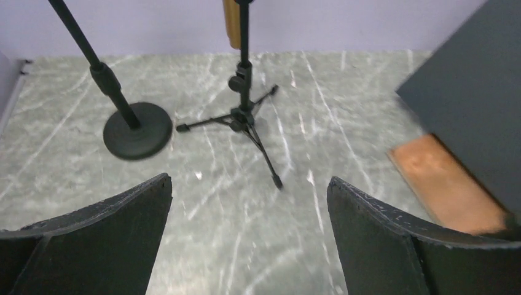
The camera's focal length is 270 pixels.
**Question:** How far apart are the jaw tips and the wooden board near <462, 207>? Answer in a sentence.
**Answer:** Measured at the fingertips, my distance to the wooden board near <462, 207> is 413 mm.

